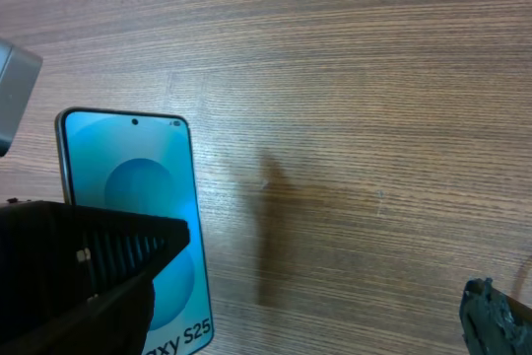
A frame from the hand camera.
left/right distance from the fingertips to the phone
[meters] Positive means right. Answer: -0.094
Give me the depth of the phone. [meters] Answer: 0.163
